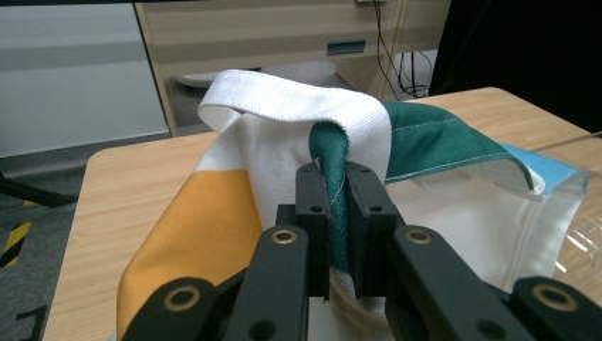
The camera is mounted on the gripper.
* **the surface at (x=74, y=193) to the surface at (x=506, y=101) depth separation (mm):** 577
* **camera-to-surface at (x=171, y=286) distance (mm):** 58
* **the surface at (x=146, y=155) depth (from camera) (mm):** 443
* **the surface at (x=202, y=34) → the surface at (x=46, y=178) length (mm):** 884
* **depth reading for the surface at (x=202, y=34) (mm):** 1287
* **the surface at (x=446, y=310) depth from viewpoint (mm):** 50
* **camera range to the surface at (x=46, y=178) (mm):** 1268
